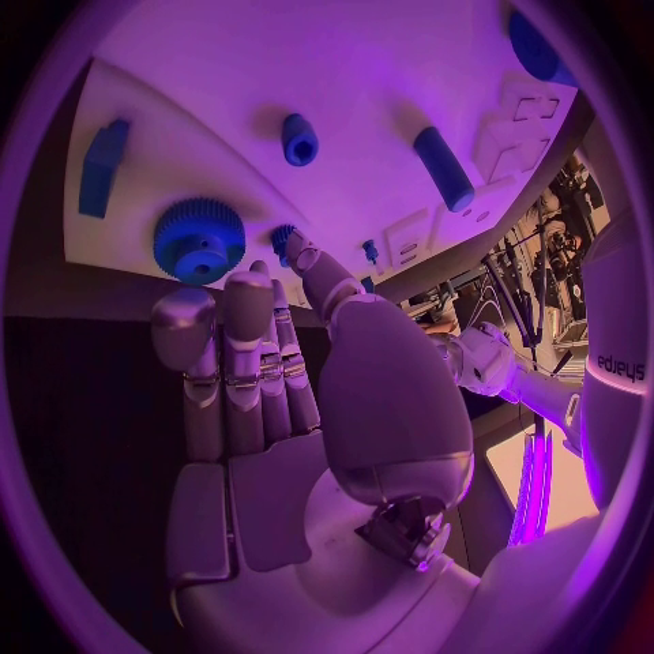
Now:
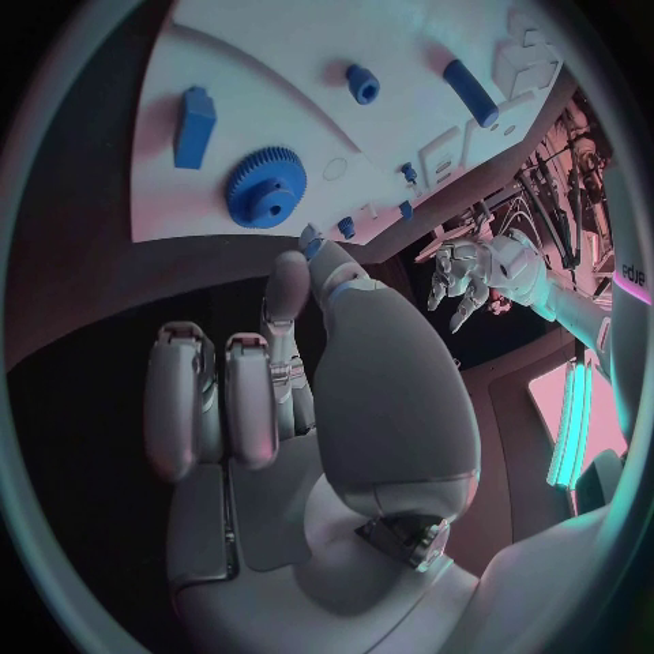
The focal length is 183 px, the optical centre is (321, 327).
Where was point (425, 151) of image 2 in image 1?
[390, 231]
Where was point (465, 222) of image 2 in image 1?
[430, 298]
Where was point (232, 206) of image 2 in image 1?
[157, 254]
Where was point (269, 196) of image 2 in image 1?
[193, 254]
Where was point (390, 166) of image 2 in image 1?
[350, 241]
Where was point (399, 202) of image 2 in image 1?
[361, 277]
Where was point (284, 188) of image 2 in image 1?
[212, 248]
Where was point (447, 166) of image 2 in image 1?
[413, 248]
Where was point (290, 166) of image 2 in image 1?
[224, 224]
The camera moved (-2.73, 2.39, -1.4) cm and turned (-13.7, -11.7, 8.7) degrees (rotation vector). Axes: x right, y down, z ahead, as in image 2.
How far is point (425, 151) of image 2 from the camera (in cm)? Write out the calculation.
Match in image 1: (390, 231)
Lens distortion: too large to triangulate
Depth ≈ 14.5 cm
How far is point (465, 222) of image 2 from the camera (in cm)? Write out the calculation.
Match in image 1: (430, 298)
Lens distortion: too large to triangulate
Depth ≈ 120.9 cm
